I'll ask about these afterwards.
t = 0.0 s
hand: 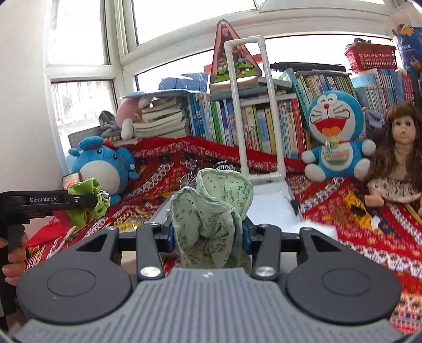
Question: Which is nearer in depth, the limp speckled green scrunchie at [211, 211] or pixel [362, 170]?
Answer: limp speckled green scrunchie at [211, 211]

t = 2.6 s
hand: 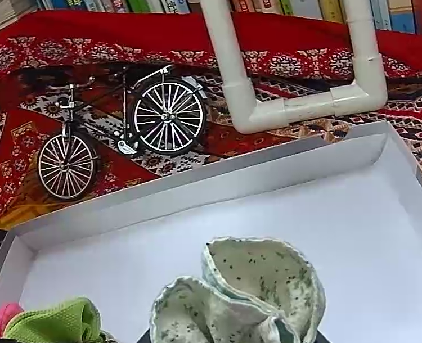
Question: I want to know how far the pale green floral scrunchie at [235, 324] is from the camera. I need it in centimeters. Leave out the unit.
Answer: 11.4

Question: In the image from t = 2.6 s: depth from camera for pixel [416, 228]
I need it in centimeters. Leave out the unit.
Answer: 21.7

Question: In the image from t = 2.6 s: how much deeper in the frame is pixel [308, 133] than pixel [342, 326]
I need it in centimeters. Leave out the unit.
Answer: 14.4

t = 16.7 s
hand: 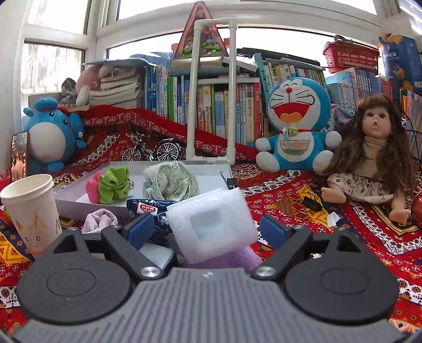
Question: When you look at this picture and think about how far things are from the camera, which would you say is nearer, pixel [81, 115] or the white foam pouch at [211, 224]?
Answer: white foam pouch at [211, 224]

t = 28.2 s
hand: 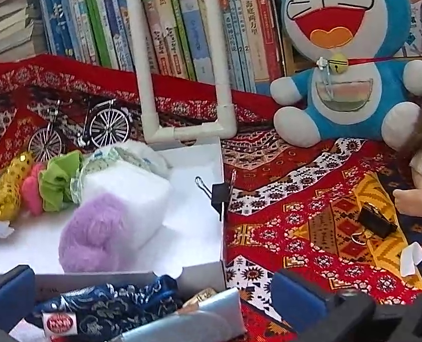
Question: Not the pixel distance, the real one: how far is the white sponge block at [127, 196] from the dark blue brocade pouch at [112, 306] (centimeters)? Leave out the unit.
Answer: 11.8

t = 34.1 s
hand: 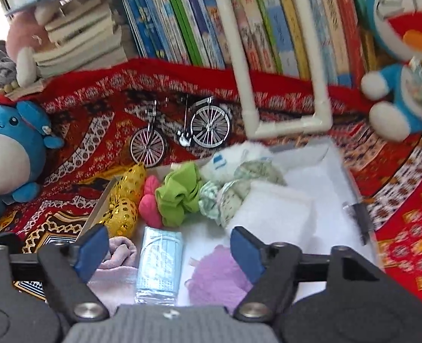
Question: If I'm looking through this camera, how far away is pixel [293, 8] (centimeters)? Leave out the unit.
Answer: 37.8

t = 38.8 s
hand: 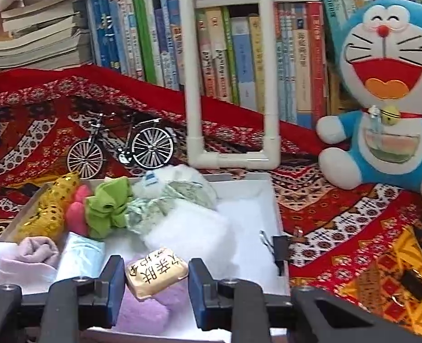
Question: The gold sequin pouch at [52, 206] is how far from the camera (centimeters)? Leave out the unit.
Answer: 34.4

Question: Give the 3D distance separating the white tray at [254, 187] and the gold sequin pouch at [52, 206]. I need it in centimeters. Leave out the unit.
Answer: 23.8

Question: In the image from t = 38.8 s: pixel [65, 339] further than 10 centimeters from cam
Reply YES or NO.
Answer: NO

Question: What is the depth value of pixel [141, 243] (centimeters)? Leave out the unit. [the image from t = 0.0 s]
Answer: 7.5

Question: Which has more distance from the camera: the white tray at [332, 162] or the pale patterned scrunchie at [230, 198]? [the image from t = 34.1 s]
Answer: white tray

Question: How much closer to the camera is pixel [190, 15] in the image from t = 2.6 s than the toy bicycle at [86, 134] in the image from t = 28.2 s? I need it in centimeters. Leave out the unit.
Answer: 19.4

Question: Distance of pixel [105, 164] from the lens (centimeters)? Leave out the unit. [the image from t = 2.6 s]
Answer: 38.9

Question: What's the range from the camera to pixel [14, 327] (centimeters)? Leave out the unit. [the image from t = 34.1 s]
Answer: 3.8

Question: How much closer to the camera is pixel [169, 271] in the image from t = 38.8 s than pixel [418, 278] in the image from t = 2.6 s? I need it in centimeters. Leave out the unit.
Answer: 5.8

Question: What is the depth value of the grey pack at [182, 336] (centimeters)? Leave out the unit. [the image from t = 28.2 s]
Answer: 20.3

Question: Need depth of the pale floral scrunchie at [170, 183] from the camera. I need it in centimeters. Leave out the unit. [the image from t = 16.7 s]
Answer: 28.5

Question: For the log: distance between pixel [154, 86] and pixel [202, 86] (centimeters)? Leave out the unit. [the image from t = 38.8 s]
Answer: 7.8

